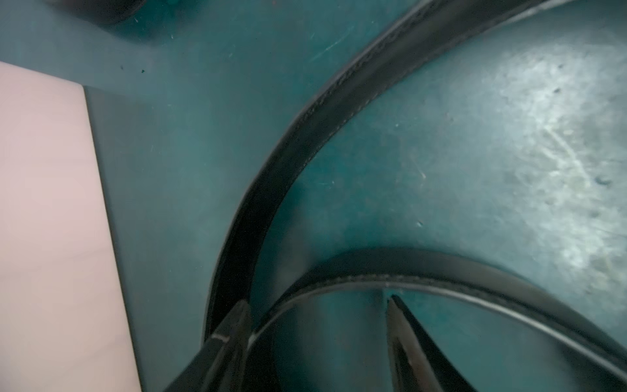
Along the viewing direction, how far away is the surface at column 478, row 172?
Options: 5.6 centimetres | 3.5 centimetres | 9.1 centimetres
9.1 centimetres

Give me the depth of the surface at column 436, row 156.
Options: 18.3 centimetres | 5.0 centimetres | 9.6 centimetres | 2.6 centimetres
9.6 centimetres

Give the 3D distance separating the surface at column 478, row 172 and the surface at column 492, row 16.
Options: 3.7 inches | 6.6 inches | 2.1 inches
2.1 inches

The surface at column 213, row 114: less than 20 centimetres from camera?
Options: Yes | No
Yes

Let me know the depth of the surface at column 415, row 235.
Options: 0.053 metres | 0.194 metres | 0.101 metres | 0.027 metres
0.101 metres

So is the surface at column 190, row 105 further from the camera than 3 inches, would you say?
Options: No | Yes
Yes

